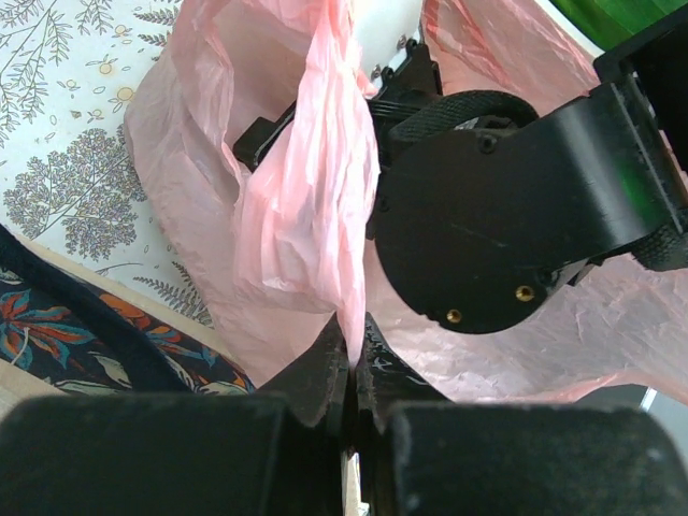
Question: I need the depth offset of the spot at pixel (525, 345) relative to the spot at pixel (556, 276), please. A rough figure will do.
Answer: 135 mm

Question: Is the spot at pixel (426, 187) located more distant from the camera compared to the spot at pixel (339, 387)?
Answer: Yes

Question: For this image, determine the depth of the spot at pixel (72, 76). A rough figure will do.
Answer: 346 mm

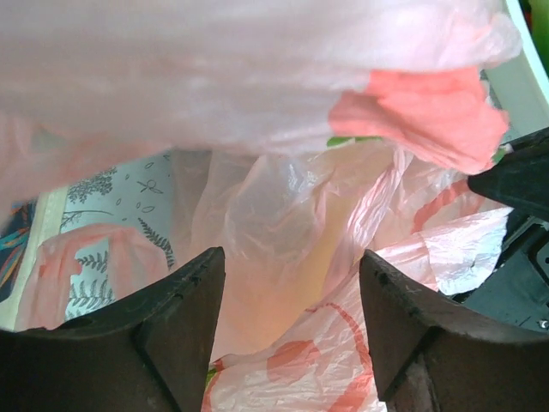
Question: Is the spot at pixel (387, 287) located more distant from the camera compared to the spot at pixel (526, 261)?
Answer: No

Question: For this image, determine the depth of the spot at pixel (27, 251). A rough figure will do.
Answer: 277 mm

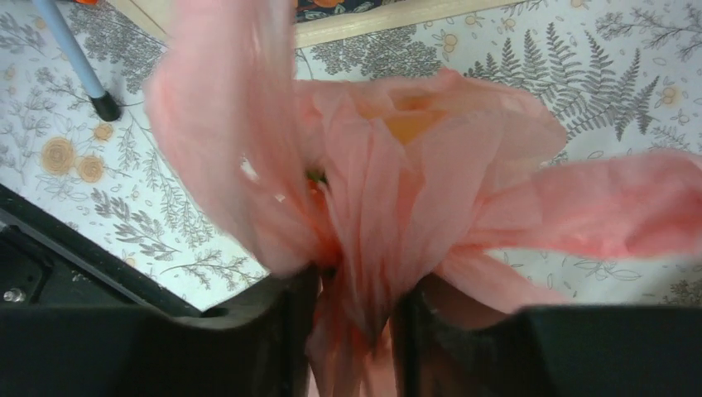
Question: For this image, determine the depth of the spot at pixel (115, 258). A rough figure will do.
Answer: 349 mm

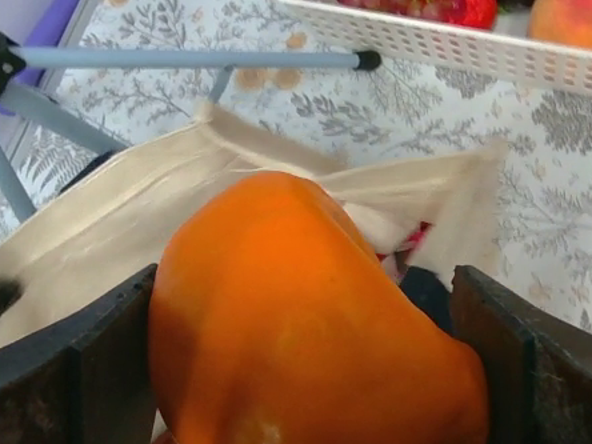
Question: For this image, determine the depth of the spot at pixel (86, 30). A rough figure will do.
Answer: 706 mm

